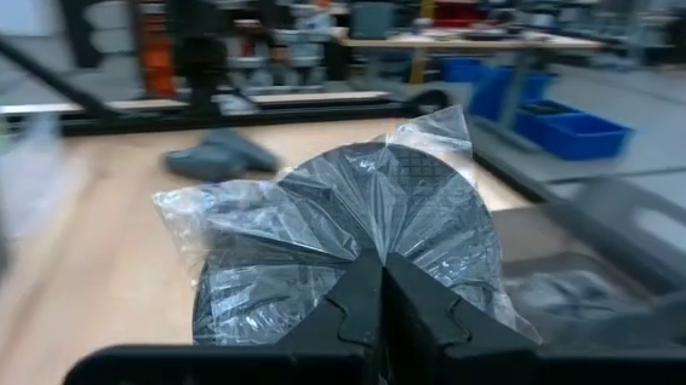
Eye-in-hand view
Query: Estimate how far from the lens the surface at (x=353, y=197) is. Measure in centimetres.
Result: 12.3 centimetres
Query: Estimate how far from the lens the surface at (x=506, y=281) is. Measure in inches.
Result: 13.1 inches
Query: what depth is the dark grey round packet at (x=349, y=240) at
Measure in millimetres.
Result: 117 millimetres
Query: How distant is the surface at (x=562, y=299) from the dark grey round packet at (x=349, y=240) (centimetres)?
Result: 27.5 centimetres
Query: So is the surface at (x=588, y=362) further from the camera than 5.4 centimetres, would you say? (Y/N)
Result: N
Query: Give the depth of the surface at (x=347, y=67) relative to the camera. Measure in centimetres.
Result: 335.9 centimetres
